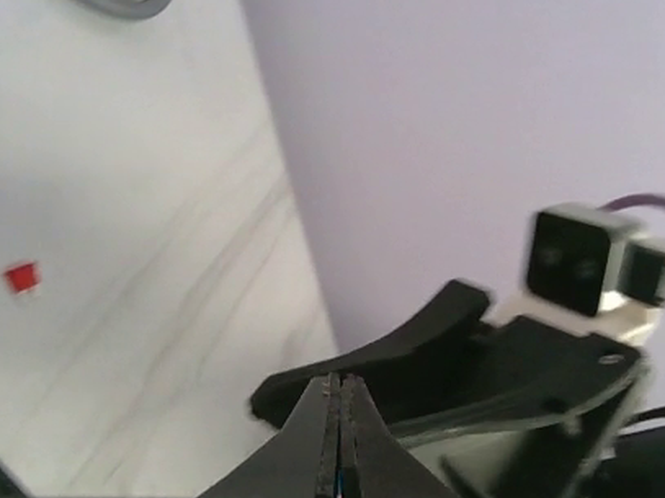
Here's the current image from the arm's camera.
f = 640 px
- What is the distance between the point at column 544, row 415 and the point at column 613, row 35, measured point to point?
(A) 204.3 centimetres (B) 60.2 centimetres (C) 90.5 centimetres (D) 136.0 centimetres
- (B)
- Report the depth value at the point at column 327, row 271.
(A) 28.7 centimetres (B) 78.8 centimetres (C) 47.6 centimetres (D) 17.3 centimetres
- (B)
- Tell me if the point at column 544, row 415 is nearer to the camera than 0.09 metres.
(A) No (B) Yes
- (A)
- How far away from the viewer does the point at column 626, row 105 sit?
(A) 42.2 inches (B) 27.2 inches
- (B)
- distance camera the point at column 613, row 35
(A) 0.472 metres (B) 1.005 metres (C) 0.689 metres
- (C)
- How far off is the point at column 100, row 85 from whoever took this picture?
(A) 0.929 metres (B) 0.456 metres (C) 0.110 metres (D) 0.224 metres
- (B)
